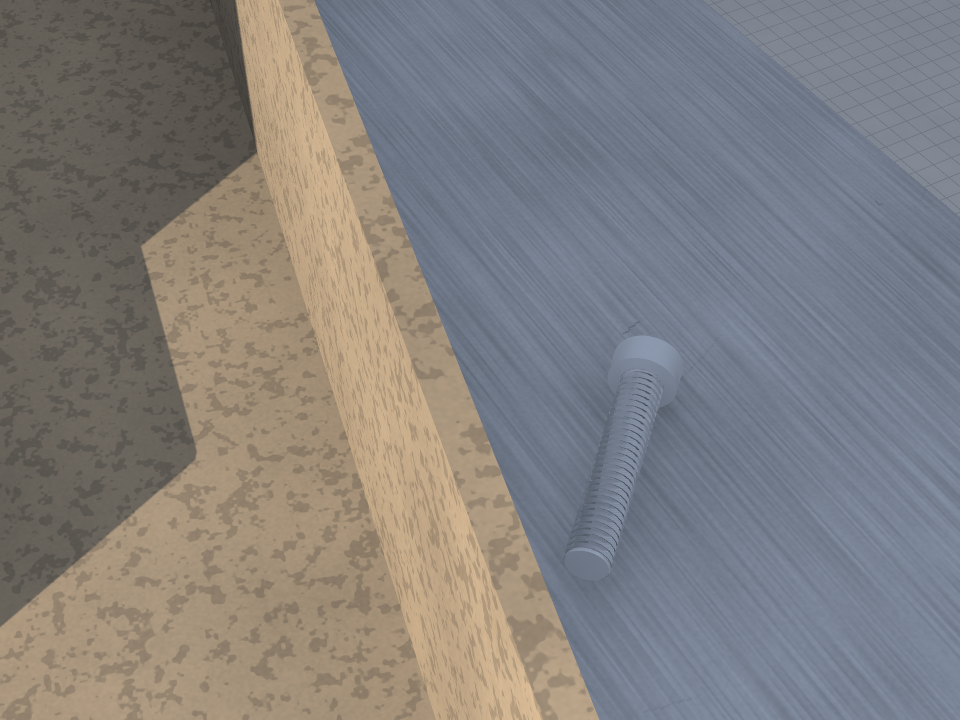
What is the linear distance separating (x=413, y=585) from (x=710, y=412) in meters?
0.08

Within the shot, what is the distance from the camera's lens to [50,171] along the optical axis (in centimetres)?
33.0

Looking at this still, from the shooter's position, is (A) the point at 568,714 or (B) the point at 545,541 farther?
(B) the point at 545,541

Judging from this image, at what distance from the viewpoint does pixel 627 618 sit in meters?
0.26

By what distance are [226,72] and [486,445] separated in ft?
0.64

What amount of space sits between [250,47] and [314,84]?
0.256 feet

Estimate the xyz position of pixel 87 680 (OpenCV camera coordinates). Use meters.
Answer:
(-0.059, 0.048, 0.244)

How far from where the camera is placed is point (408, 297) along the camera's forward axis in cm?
19.8

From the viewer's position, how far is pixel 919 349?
0.30m

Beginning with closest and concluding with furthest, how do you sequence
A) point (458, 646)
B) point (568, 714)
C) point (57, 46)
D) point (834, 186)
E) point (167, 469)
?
point (568, 714) < point (458, 646) < point (167, 469) < point (834, 186) < point (57, 46)

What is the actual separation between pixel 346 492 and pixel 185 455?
0.096 feet

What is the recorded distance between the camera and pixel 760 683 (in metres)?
0.25

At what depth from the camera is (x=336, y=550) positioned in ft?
0.86

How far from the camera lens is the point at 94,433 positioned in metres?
0.28

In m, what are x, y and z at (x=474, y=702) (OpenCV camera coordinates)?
(-0.001, 0.042, 0.198)

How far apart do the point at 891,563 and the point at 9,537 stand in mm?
143

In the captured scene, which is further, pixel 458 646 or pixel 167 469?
pixel 167 469

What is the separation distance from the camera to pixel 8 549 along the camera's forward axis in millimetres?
262

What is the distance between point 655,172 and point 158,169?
10.2cm

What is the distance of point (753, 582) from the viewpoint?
0.853 ft

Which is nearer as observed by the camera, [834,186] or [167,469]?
[167,469]

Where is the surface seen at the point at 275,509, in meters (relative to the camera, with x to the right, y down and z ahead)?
(-0.034, 0.025, 0.267)

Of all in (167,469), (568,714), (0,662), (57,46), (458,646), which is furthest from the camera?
(57,46)
